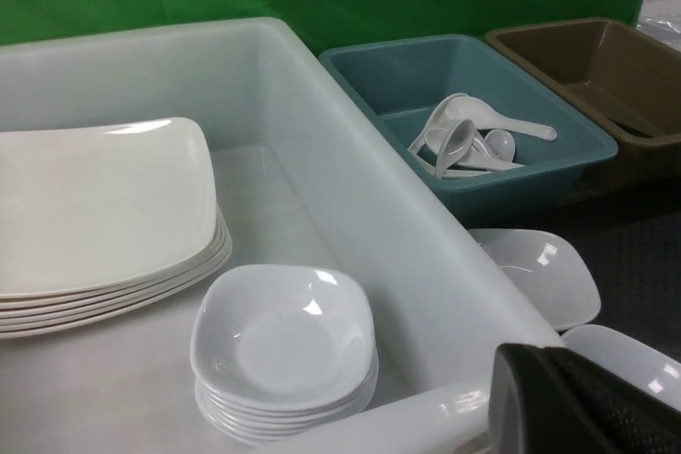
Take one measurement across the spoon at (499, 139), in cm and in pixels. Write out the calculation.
Actual size: about 4.3 cm
Endpoints: (492, 130), (514, 156)
Size in the image = sqrt((514 - 492)^2 + (156 - 130)^2) = 34 px
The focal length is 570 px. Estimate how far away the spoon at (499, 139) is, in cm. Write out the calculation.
Distance = focal length * actual size / size in the image = 570 * 4.3 / 34 = 72.1 cm
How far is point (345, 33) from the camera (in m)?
0.72
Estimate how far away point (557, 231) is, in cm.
60.8
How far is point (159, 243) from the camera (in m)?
0.49
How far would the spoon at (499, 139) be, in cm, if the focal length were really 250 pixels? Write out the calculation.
Distance = focal length * actual size / size in the image = 250 * 4.3 / 34 = 31.6 cm
